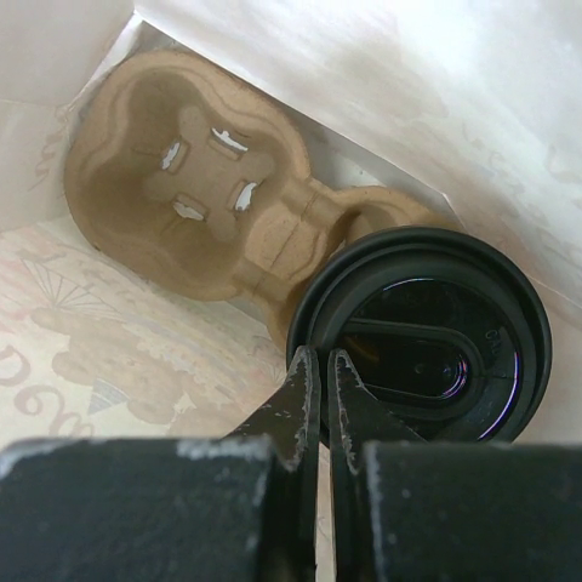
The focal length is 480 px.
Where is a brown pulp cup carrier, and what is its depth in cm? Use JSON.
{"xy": [188, 182], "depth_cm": 25.6}
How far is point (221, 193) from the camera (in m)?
0.26
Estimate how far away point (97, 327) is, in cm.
17.8
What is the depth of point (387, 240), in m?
0.15
